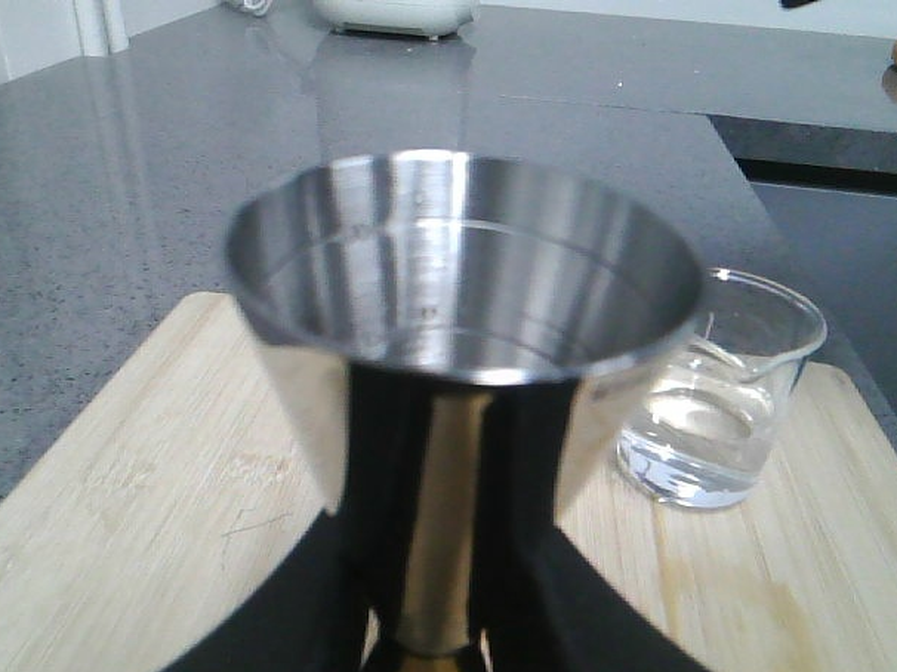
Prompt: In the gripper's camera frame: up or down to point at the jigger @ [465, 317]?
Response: I'd say up.

